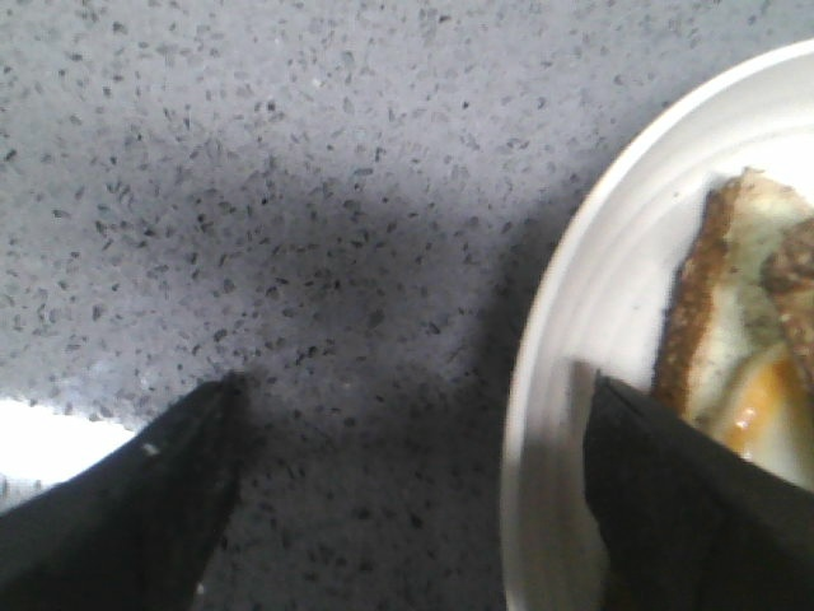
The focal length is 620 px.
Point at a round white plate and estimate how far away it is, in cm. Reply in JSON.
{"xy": [598, 312], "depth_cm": 13.4}
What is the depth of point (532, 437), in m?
0.116
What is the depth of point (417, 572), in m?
0.126
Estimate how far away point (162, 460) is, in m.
0.081
